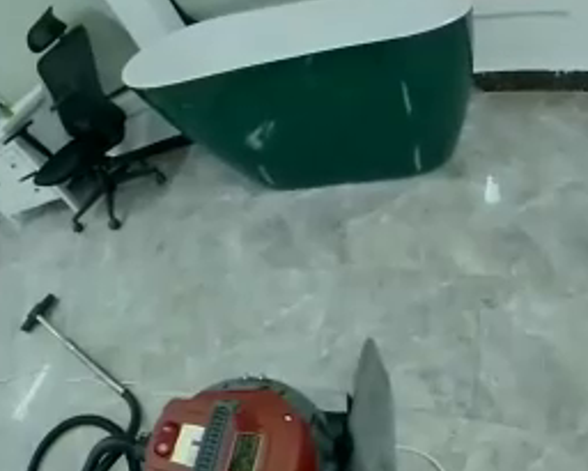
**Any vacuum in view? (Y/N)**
Y

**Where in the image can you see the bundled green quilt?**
I can't spot any bundled green quilt.

